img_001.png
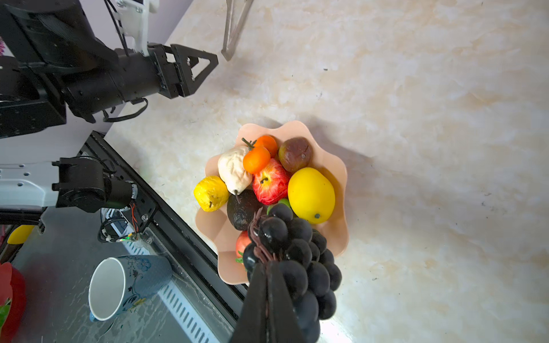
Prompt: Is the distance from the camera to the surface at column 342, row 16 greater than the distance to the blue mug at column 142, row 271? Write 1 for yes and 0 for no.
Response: 1

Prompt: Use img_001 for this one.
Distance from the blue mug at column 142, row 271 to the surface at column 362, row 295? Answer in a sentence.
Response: The real-world distance between the surface at column 362, row 295 and the blue mug at column 142, row 271 is approximately 345 millimeters.

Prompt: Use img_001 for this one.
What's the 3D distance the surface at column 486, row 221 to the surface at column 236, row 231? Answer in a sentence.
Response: The straight-line distance between the surface at column 486, row 221 and the surface at column 236, row 231 is 355 millimeters.

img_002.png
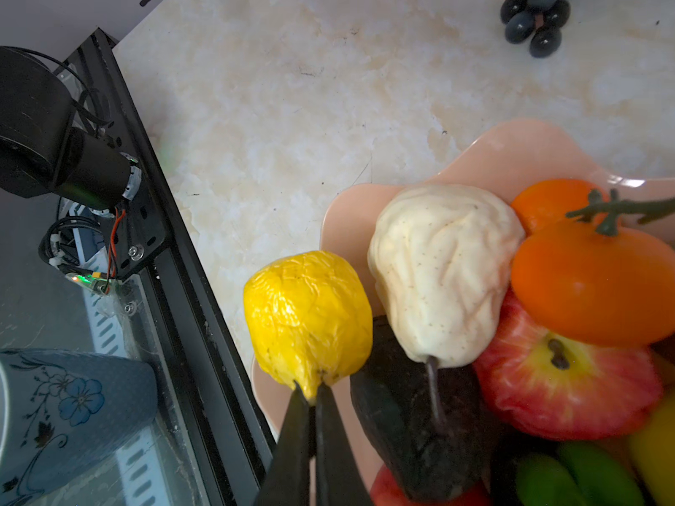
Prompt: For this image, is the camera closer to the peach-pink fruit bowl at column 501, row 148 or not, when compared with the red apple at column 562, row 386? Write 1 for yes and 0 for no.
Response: 0

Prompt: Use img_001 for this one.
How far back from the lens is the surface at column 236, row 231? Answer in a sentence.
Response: The surface at column 236, row 231 appears at a camera distance of 336 millimeters.

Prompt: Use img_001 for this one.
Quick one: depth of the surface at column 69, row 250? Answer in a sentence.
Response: The camera is separated from the surface at column 69, row 250 by 509 millimeters.

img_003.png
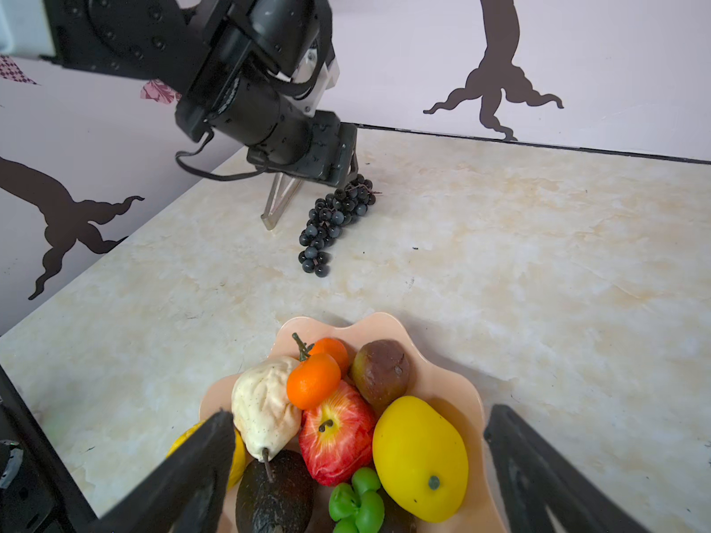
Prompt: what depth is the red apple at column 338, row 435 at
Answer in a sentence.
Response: From the lens, the red apple at column 338, row 435 is about 232 millimeters away.

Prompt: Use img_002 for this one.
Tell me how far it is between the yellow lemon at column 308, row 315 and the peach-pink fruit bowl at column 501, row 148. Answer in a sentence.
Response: distance from the yellow lemon at column 308, row 315 to the peach-pink fruit bowl at column 501, row 148 is roughly 132 millimeters

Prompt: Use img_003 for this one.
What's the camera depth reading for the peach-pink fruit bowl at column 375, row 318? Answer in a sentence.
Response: Relative to the camera, the peach-pink fruit bowl at column 375, row 318 sits at a depth of 295 millimeters.

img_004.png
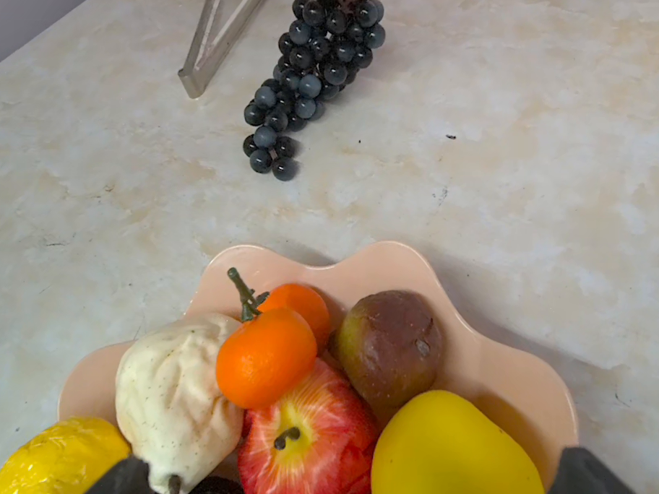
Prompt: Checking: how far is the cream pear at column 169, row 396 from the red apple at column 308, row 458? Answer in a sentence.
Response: From the cream pear at column 169, row 396 to the red apple at column 308, row 458 it is 62 millimeters.

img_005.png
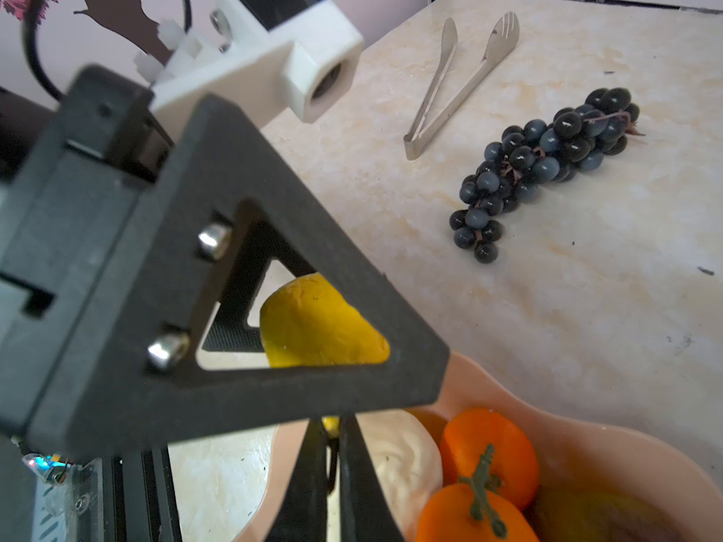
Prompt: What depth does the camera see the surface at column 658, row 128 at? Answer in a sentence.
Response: The camera is separated from the surface at column 658, row 128 by 305 millimeters.

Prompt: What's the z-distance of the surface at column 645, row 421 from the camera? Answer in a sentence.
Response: Relative to the camera, the surface at column 645, row 421 sits at a depth of 204 millimeters.

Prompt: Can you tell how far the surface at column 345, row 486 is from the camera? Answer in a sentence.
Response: The range from the camera to the surface at column 345, row 486 is 69 millimeters.

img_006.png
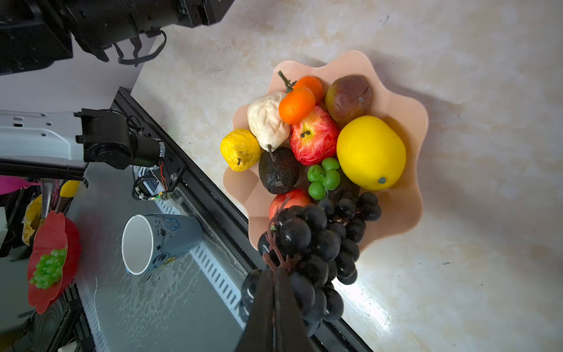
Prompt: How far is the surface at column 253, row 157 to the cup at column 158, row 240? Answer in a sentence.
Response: The Euclidean distance from the surface at column 253, row 157 to the cup at column 158, row 240 measures 180 millimeters.

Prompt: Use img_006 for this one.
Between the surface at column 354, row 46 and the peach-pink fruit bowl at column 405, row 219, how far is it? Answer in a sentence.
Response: From the peach-pink fruit bowl at column 405, row 219 to the surface at column 354, row 46 it is 243 millimeters.

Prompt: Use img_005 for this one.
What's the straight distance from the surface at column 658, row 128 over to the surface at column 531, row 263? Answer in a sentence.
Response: From the surface at column 658, row 128 to the surface at column 531, row 263 it is 182 millimeters.

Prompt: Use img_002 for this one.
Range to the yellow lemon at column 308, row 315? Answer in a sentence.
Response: Looking through the camera, the yellow lemon at column 308, row 315 is about 97 millimeters away.

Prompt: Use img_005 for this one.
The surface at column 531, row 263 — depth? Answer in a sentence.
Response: The surface at column 531, row 263 is at a depth of 268 millimeters.

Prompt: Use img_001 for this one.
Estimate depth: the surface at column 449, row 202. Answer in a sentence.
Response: The surface at column 449, row 202 sits 272 millimeters from the camera.

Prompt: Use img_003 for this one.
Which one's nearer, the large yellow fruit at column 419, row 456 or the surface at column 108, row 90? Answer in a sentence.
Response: Weighing the large yellow fruit at column 419, row 456 against the surface at column 108, row 90 for camera distance, the nearer is the large yellow fruit at column 419, row 456.

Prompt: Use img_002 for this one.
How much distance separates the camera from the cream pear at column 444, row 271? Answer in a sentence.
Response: The distance from the camera to the cream pear at column 444, row 271 is 110 millimeters.

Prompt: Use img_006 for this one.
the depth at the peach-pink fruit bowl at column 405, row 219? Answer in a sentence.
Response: Measured from the camera, the peach-pink fruit bowl at column 405, row 219 is 191 millimeters away.

